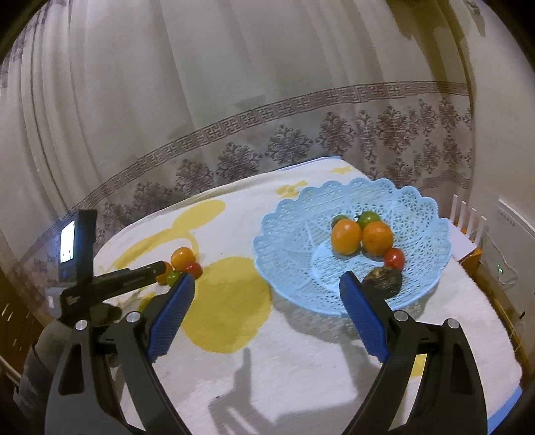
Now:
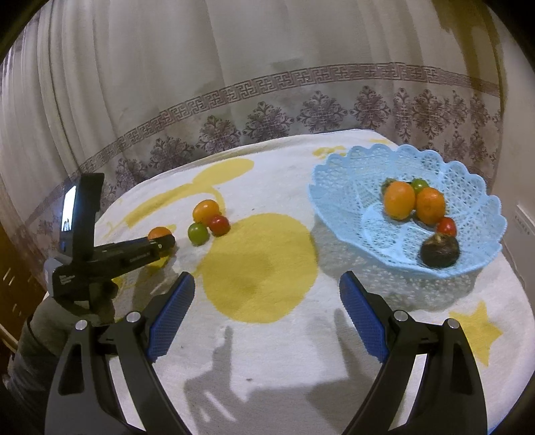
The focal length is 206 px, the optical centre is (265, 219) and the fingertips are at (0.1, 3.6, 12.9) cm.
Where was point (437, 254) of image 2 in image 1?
[375, 288]
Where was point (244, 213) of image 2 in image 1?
[214, 257]
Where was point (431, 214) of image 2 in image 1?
[375, 248]
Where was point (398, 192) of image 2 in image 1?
[344, 229]
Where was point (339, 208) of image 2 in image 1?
[289, 252]
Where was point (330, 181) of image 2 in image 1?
[281, 227]
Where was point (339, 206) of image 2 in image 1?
[289, 250]
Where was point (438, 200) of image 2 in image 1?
[383, 233]
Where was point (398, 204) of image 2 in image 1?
[344, 241]
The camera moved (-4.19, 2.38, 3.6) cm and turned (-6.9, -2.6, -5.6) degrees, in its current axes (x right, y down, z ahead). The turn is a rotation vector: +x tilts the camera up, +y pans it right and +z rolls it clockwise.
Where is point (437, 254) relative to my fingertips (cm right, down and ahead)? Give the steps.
Same point in image 1: (375, 288)
Lens distortion: too large to triangulate
Depth ≈ 12.5 cm
Right of the camera ≈ 14.3 cm
Down from the camera ≈ 3.0 cm
Offset = (right, down, depth) - fingertips = (14.3, 3.0, 12.5) - (0.1, 3.6, 12.9) = (14.2, -0.6, -0.4) cm
Between the fingers? no
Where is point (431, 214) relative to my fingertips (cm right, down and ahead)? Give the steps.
Same point in image 1: (375, 248)
Lens distortion: too large to triangulate
Depth ≈ 15.9 cm
Right of the camera ≈ 16.9 cm
Down from the camera ≈ -0.5 cm
Offset = (right, down, depth) - fingertips = (16.9, -0.5, 15.9) - (0.1, 3.6, 12.9) = (16.8, -4.1, 3.0) cm
Between the fingers? no
